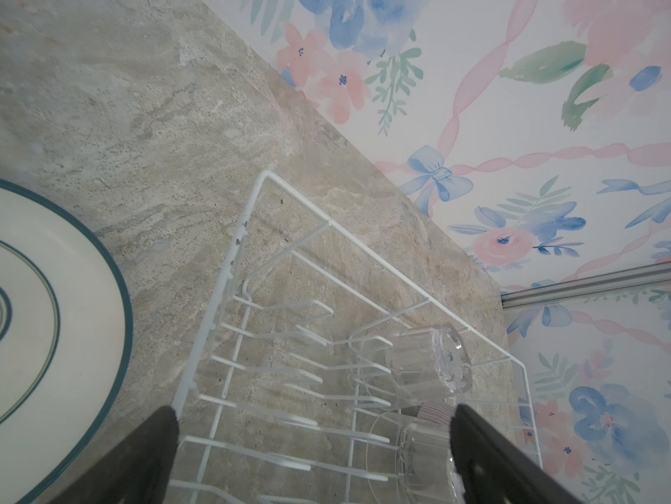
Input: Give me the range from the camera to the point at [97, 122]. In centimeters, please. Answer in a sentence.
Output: In this image, the depth of the point at [97, 122] is roughly 22.1cm.
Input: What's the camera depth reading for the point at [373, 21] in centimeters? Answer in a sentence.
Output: From the lens, the point at [373, 21] is about 35.8cm away.
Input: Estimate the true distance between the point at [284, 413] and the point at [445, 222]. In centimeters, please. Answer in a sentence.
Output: distance from the point at [284, 413] to the point at [445, 222] is roughly 51.8cm
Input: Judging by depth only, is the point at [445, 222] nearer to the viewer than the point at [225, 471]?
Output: no
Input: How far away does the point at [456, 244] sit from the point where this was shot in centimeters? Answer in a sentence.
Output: From where the picture was taken, the point at [456, 244] is about 68.7cm away.
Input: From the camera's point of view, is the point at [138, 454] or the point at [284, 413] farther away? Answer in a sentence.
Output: Between the point at [284, 413] and the point at [138, 454], the one lying at greater depth is the point at [284, 413].
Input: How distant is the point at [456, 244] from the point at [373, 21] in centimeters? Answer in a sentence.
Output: From the point at [373, 21] to the point at [456, 244] it is 47.6cm.
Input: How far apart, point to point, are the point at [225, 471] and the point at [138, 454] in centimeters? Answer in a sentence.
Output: The estimated distance from the point at [138, 454] to the point at [225, 471] is 19.1cm.
